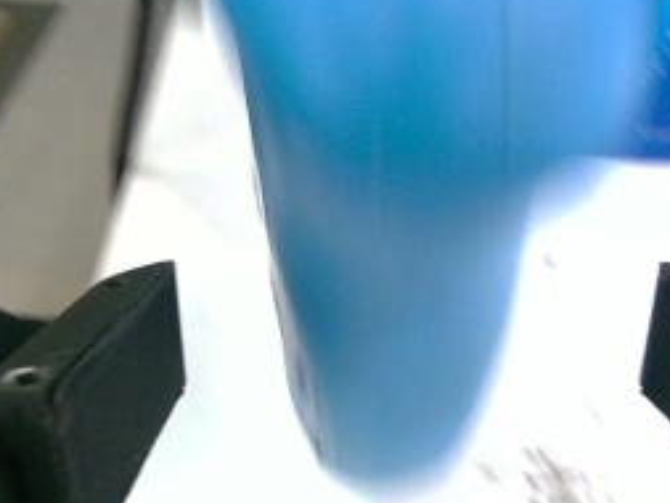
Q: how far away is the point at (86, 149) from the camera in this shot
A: The point at (86, 149) sits about 1279 mm away.
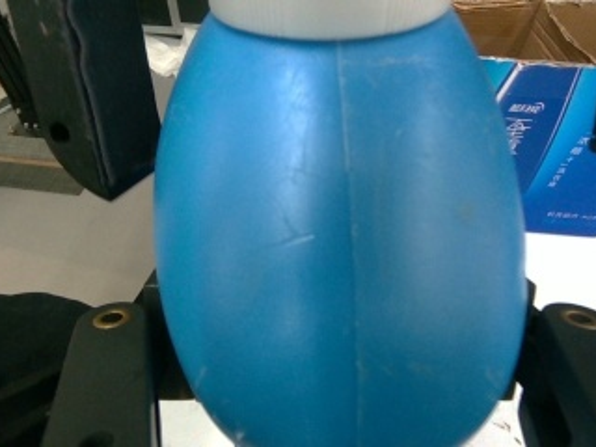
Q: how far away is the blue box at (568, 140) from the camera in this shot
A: The blue box at (568, 140) sits about 300 mm away.
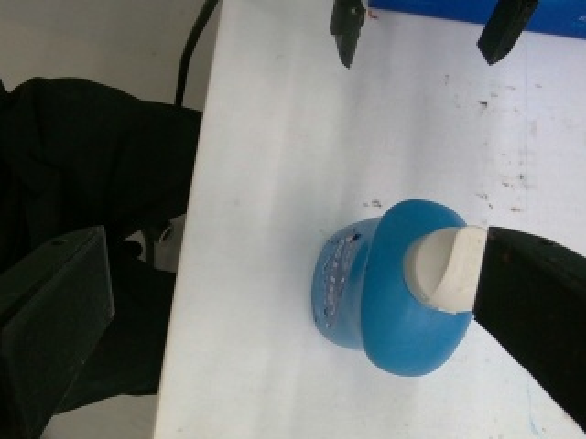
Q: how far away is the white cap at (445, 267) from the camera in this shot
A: The white cap at (445, 267) sits about 154 mm away.
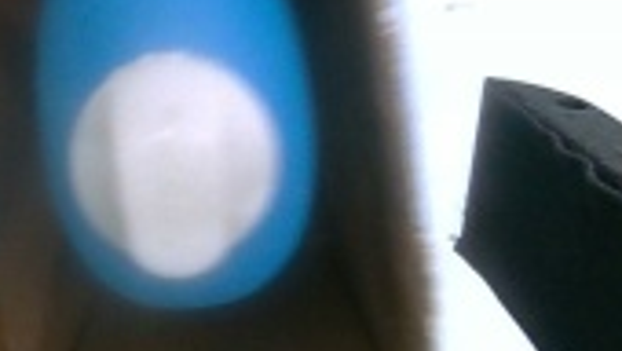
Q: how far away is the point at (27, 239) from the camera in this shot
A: The point at (27, 239) sits about 201 mm away.
